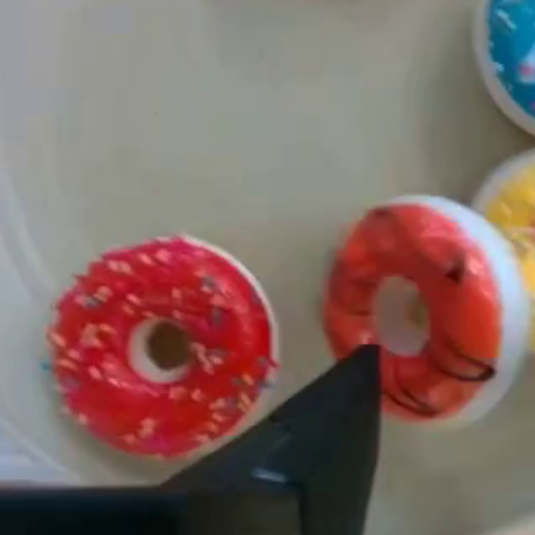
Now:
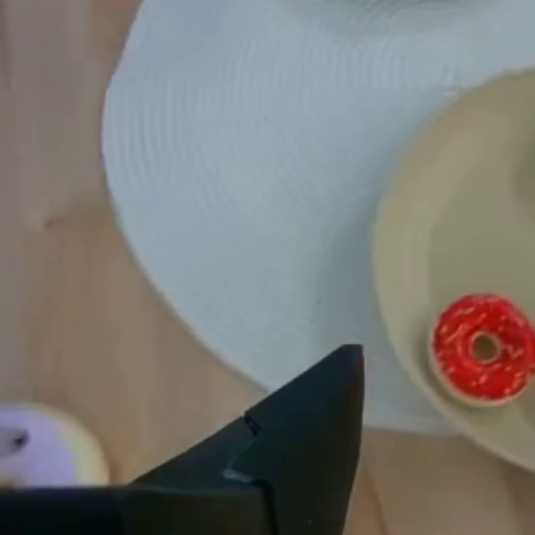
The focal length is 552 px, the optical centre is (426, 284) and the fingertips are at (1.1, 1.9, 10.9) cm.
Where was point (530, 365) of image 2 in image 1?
[246, 379]
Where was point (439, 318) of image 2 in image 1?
[58, 313]
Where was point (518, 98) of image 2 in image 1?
out of view
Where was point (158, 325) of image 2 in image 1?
out of view
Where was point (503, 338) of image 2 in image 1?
[196, 326]
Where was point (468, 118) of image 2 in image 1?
out of view
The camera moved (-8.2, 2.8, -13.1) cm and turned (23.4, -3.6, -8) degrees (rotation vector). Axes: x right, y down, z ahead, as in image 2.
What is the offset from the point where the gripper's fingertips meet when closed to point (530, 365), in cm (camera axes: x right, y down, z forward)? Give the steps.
Match in image 1: (246, 379)
Lens distortion: small
With the camera's turn undone = (246, 379) rotated by (-23.4, 3.6, 8) degrees = (228, 609)
Disparity in x = 228 - 530 = -302 px
Pixels from centre = 228 - 426 = -198 px
Depth = (focal length * move right - pixels from centre * move ahead) / disparity = (552 * (-8.2) - (-198) * (-13.1)) / (-302) = (-4526.4 - 2593.8) / (-302) = -7120.2 / (-302) = 23.6 cm
Right of the camera = (x - centre x) * depth / focal length = (530 - 426) * 23.6 / 552 = 4.4 cm
Down from the camera = (y - centre y) * depth / focal length = (365 - 284) * 23.6 / 552 = 3.5 cm
From the fingertips = (right, down, depth) - fingertips = (4.4, 3.5, 23.6) - (1.1, 1.9, 10.9) = (3.3, 1.6, 12.7) cm
Would the fingertips close on that exact spot? no
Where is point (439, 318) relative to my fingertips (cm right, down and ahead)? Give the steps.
Match in image 1: (58, 313)
Lens distortion: small
With the camera's turn undone = (58, 313) rotated by (-23.4, 3.6, 8) degrees = (59, 496)
Disparity in x = 59 - 439 = -380 px
Pixels from centre = 59 - 426 = -367 px
Depth = (focal length * move right - pixels from centre * move ahead) / disparity = (552 * (-8.2) - (-367) * (-13.1)) / (-380) = (-4526.4 - 4807.7) / (-380) = -9334.1 / (-380) = 24.6 cm
Right of the camera = (x - centre x) * depth / focal length = (439 - 426) * 24.6 / 552 = 0.6 cm
Down from the camera = (y - centre y) * depth / focal length = (318 - 284) * 24.6 / 552 = 1.5 cm
From the fingertips = (right, down, depth) - fingertips = (0.6, 1.5, 24.6) - (1.1, 1.9, 10.9) = (-0.5, -0.4, 13.7) cm
Would the fingertips close on that exact spot? no
